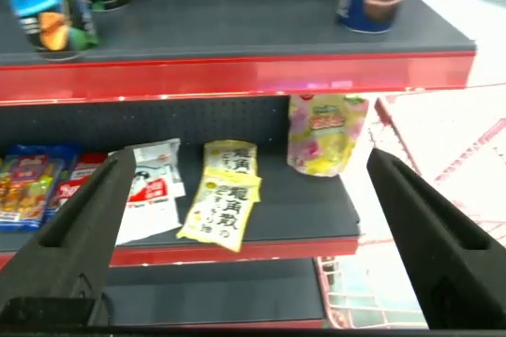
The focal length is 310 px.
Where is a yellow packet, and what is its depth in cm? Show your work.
Pixel: (227, 196)
Endpoints: (195, 198), (248, 218)
Size in the image = sqrt((248 - 195)**2 + (218 - 198)**2) = 57 px
Actual size ~ 12.4 cm
Distance from the camera = focal length * actual size / size in the image = 310 * 12.4 / 57 = 67.4 cm
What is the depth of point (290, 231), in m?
0.656
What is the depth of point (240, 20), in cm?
37.1
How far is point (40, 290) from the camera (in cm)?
6.6
